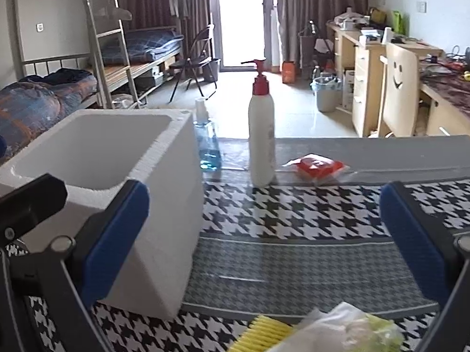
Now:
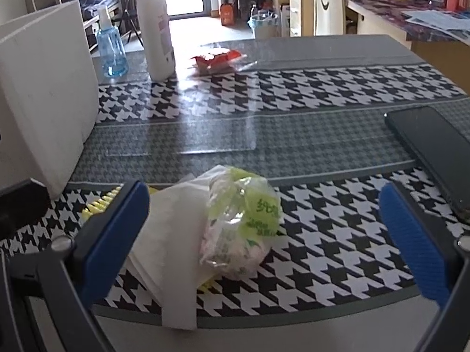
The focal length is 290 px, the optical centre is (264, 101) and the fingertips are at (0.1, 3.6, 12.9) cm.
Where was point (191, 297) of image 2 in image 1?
out of view
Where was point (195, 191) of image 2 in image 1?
[332, 333]
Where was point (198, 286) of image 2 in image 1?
out of view
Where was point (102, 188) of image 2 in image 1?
[223, 315]
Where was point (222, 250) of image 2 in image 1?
out of view
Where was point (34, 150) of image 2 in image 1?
[159, 288]
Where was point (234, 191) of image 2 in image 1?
[374, 339]
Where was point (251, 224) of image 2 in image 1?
out of view
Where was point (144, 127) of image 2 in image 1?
[256, 247]
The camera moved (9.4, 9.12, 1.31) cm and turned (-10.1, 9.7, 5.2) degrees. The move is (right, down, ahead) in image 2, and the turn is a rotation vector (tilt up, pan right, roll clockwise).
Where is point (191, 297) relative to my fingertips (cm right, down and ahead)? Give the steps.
In image 1: out of view, so can't triangulate
Depth by eye ≈ 14.5 cm
Right of the camera ≈ -4.5 cm
Down from the camera ≈ 12.1 cm
From the fingertips = (right, down, depth) − fingertips = (-4.5, 12.1, 14.5) − (0.1, 3.6, 12.9) = (-4.6, 8.5, 1.6) cm
Is that point where the fingertips would close? no
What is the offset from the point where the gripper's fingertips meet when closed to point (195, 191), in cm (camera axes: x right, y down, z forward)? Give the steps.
In image 1: (332, 333)
Lens distortion: too large to triangulate
Depth by eye ≈ 21.7 cm
Right of the camera ≈ -5.4 cm
Down from the camera ≈ 7.1 cm
From the fingertips = (right, down, depth) − fingertips = (-5.4, 7.1, 21.7) − (0.1, 3.6, 12.9) = (-5.5, 3.5, 8.8) cm
Is that point where the fingertips would close? no
